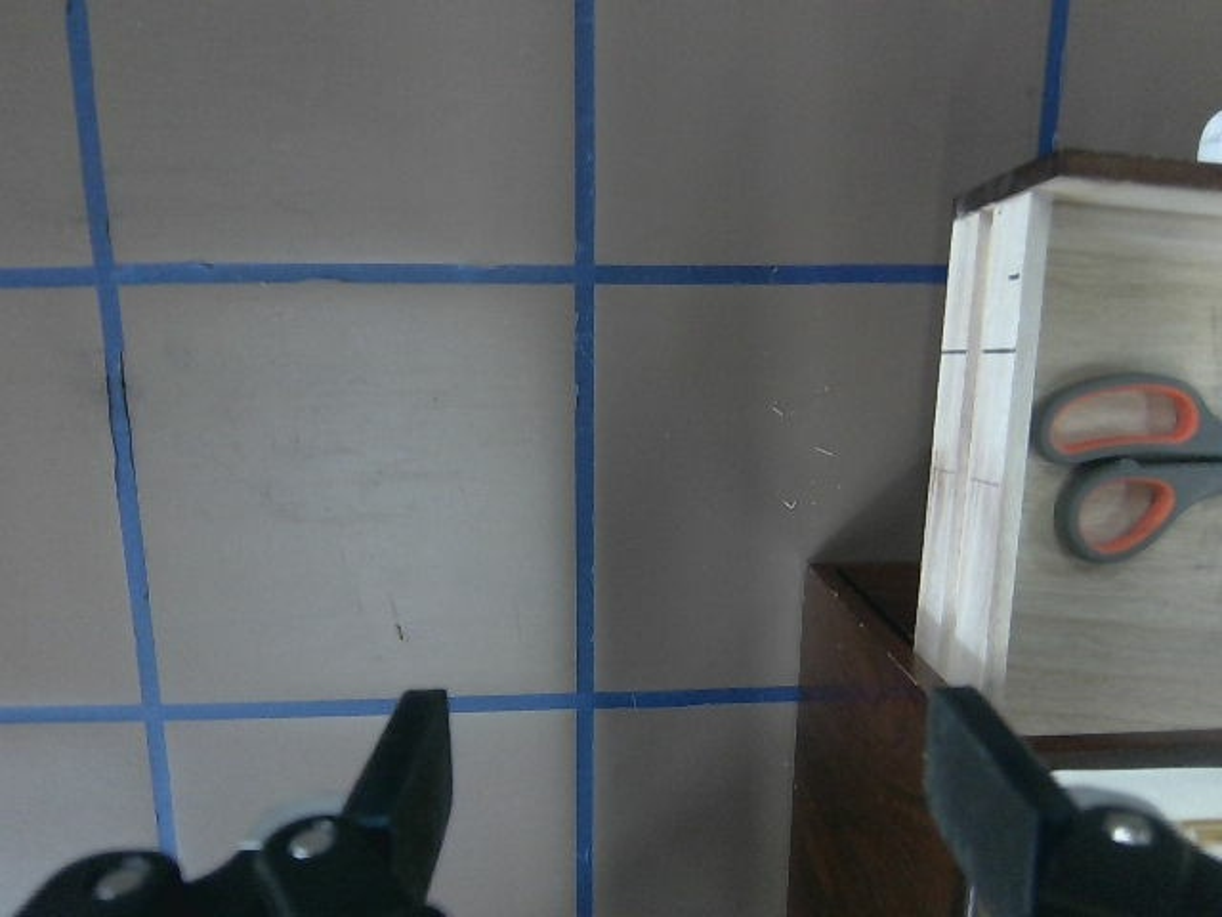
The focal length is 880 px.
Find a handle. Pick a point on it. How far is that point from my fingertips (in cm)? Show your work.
Where the fingertips would meet: at (684, 777), depth ≈ 16.0 cm
Handle: at (1117, 505), depth ≈ 37.8 cm
Ahead = object depth - fingertip depth = 37.8 - 16.0 = 21.8 cm
Right of the fingertips ≈ 20.2 cm
Down from the fingertips ≈ -3.7 cm
Total distance = √(ahead² + right² + down²) = √(21.8² + 20.2² + (-3.7)²) = 29.9 cm
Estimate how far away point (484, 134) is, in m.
0.44
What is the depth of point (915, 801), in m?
0.37
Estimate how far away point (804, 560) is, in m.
0.49
